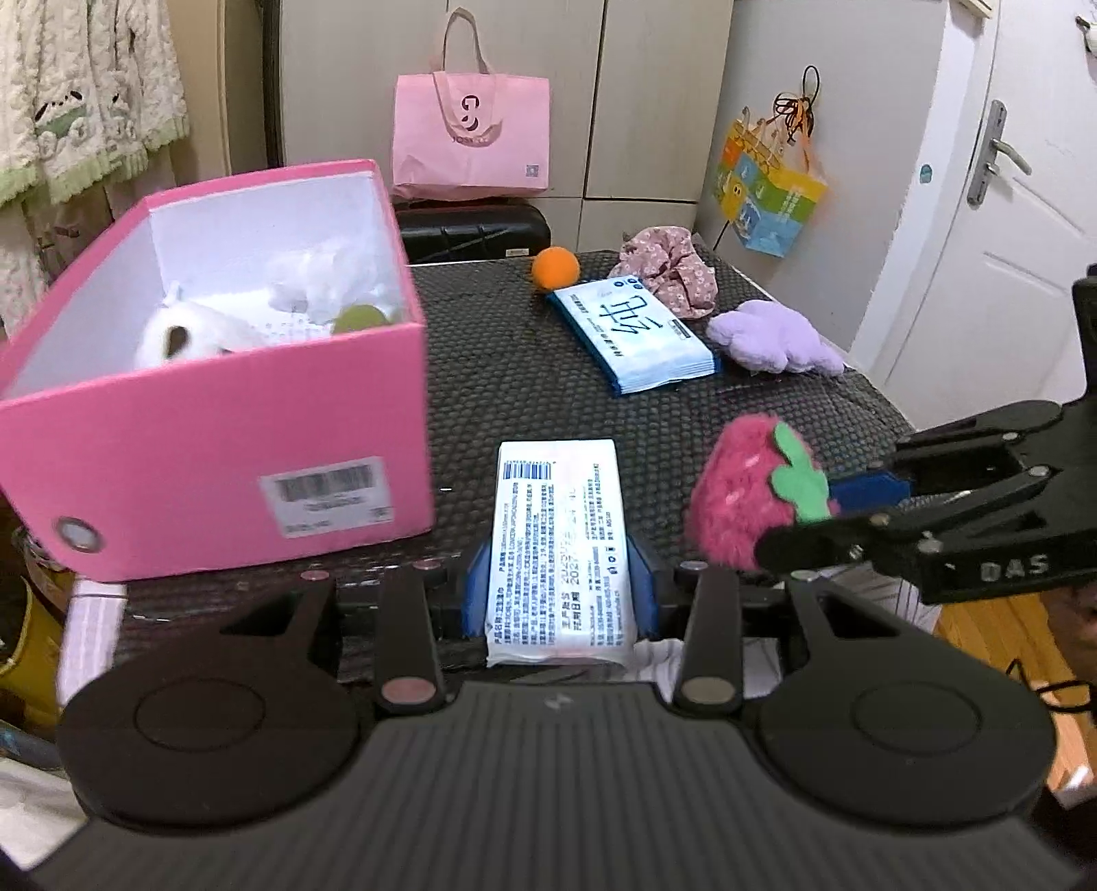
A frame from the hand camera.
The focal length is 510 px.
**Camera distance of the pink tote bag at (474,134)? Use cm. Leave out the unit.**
89.9

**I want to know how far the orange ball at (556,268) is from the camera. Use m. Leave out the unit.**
0.410

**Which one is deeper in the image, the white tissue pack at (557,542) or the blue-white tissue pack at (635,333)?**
blue-white tissue pack

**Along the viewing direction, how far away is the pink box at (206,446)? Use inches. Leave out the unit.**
6.0

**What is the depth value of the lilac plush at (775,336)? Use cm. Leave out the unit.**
35.7

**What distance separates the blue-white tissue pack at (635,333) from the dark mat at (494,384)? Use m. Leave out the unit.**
0.114

